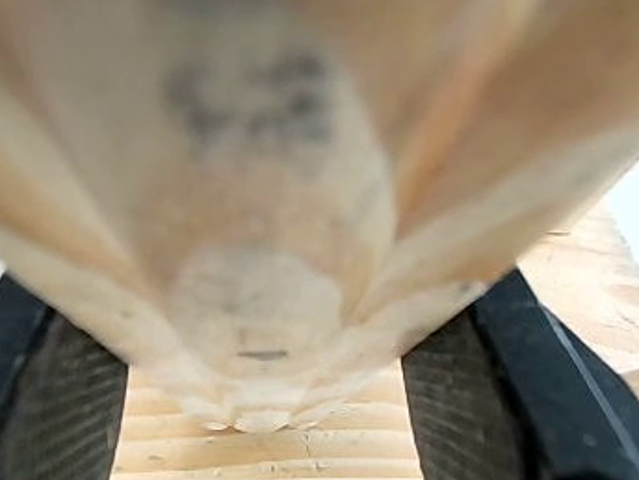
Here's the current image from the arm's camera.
> Is the surface at (75, 324) nearer to the camera than the surface at (376, 10), or the other way round? Tell me briefly.
Going with the surface at (376, 10).
> Give an estimate of the distance between the surface at (504, 348) and the surface at (506, 300). Tell me briefly.
The distance is about 0.7cm.
> What's the camera's distance to the surface at (504, 348)? Tell me briefly.
6.4cm.
> Could you estimate how far the surface at (422, 430) is from the camera? Tell me briefly.
About 8.4cm from the camera.
> how far between the surface at (12, 283) and the surface at (422, 430)
Tell me briefly.
It's about 5.8cm.
> Checking: how far is the surface at (563, 330) from my camera right now? Tell me briefly.
It's 6.8cm away.
